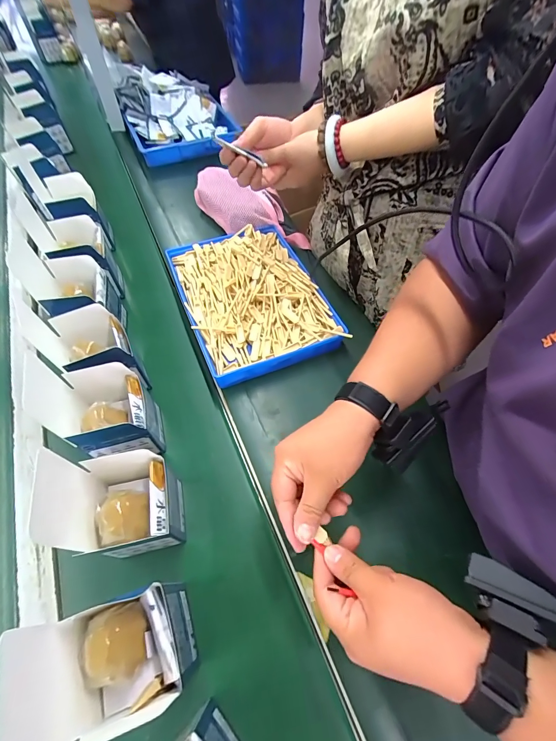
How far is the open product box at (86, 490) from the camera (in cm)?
36.0
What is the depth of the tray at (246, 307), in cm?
60.4
